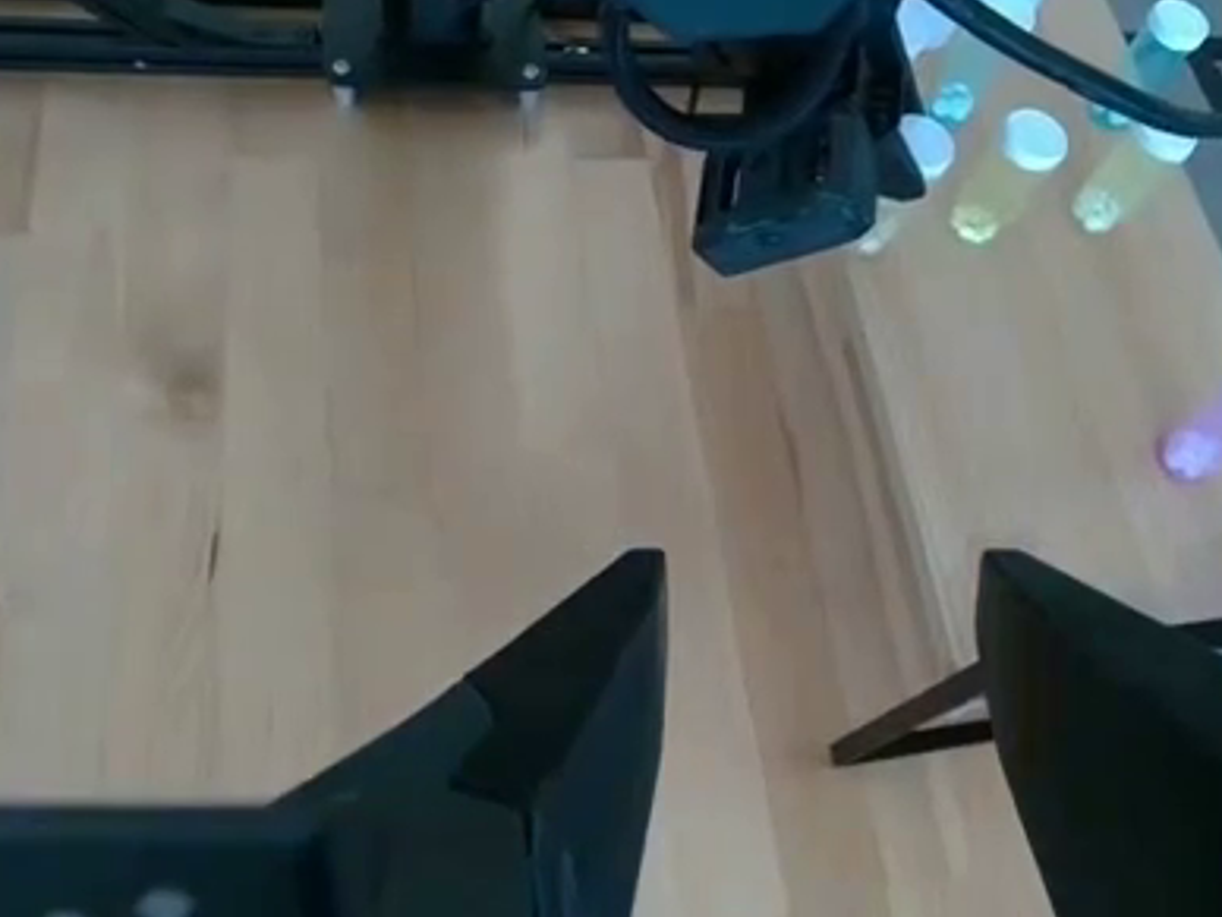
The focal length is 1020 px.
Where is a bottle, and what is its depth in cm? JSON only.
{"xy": [1006, 181], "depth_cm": 41.8}
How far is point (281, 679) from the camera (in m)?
0.448
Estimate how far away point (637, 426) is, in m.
0.542
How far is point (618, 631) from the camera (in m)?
0.084
